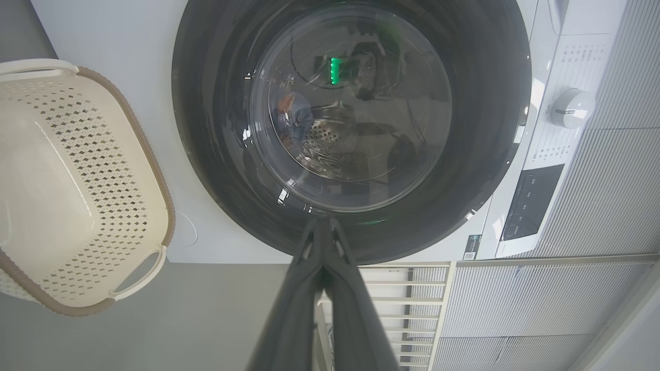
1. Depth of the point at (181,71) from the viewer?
0.342 m
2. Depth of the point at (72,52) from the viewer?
0.362 m
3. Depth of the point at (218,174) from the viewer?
0.390 m
